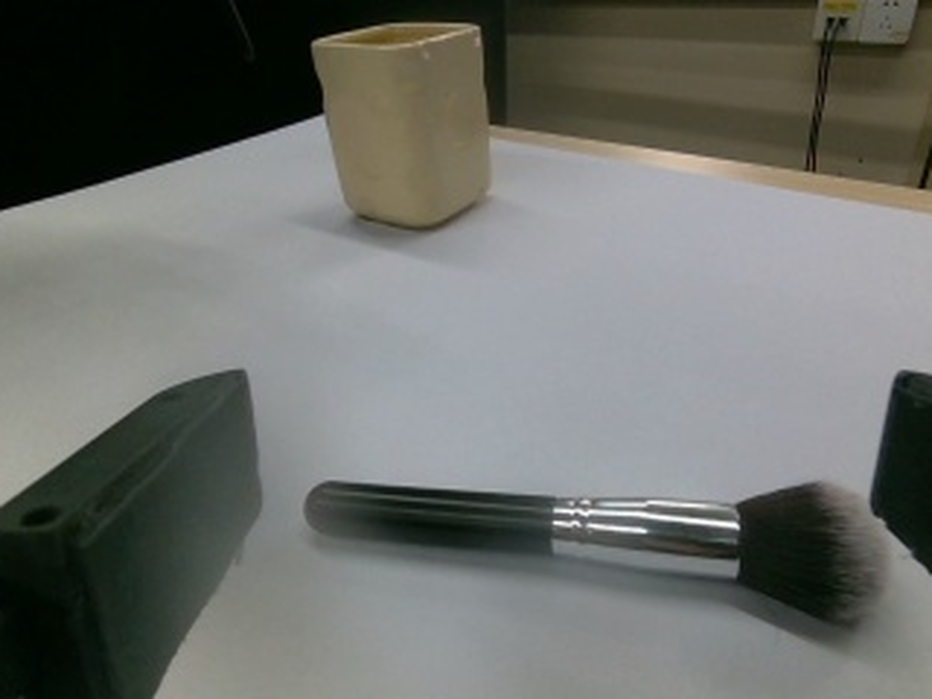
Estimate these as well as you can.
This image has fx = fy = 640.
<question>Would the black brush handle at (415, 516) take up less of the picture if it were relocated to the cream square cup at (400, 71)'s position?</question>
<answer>yes</answer>
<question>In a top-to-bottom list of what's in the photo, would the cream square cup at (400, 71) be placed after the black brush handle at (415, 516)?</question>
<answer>no</answer>
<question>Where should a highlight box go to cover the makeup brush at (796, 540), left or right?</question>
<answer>right</answer>
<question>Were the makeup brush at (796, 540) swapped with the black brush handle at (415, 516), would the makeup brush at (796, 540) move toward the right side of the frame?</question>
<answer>no</answer>
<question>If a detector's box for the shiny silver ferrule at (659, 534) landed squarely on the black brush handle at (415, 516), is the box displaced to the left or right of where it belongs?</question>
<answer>left</answer>
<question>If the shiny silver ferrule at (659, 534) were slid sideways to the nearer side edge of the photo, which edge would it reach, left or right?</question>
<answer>right</answer>
